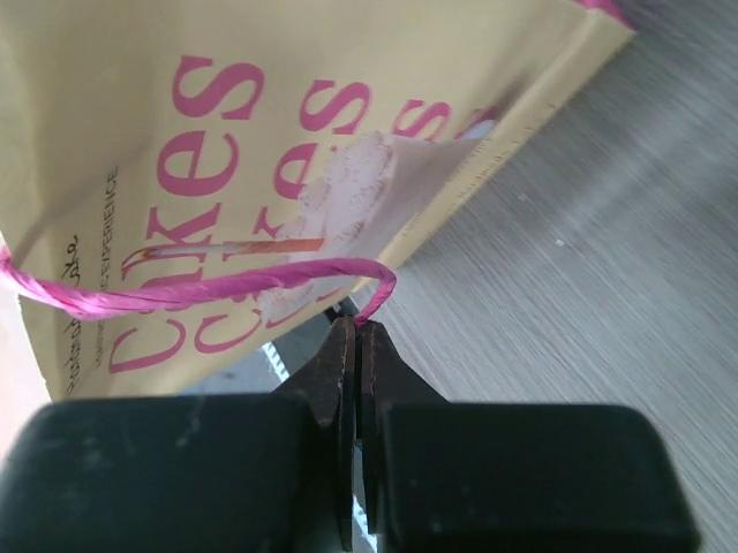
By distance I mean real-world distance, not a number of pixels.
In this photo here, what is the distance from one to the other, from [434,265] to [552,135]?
11.8 cm

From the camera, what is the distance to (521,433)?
0.109ft

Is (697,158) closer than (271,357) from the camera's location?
Yes

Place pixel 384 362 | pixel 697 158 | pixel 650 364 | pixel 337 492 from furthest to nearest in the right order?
pixel 650 364
pixel 697 158
pixel 384 362
pixel 337 492

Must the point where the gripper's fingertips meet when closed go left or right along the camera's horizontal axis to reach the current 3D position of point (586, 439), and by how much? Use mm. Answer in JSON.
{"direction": "right", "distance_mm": 19}

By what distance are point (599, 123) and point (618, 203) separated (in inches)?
1.65

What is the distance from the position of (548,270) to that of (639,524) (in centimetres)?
25.0

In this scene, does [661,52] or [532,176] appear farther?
[532,176]

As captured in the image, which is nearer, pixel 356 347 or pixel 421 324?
pixel 356 347

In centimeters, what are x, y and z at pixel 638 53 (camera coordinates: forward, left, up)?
(21.2, -12.7, 10.6)

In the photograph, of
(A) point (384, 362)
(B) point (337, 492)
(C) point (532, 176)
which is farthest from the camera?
(C) point (532, 176)

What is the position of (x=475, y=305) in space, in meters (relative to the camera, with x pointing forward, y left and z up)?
(0.305, -0.071, -0.020)

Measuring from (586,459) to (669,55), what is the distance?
0.24m

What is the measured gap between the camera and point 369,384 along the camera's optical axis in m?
0.09

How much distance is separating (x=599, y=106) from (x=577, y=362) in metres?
0.14

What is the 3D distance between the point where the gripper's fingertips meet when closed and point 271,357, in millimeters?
386

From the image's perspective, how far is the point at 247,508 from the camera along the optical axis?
3.0 cm

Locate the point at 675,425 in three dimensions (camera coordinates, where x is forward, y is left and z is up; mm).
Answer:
(229, -156, -77)

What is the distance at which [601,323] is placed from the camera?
0.810 feet

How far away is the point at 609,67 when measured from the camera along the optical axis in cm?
22.2

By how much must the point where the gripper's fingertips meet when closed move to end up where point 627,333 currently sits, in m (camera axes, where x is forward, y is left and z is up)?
(0.089, -0.139, -0.013)

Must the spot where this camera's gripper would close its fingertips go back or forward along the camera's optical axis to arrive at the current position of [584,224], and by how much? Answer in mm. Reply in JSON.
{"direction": "forward", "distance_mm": 95}

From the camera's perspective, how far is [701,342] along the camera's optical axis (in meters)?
0.21

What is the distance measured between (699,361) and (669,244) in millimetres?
58

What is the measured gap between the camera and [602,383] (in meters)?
0.25

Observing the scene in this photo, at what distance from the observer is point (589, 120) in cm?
23.2

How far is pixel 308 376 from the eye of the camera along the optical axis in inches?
3.70
